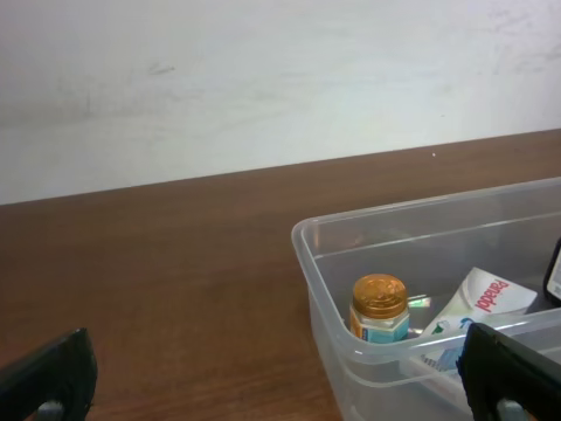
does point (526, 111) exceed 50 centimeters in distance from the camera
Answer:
yes
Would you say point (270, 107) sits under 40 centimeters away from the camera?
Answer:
no
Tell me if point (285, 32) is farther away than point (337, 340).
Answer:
yes
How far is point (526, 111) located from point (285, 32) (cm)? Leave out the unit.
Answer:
45.6
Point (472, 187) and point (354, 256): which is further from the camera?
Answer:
point (472, 187)
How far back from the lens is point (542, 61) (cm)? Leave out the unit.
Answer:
62.9
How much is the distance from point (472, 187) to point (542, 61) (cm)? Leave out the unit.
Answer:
30.1
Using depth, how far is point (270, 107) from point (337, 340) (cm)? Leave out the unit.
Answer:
44.8
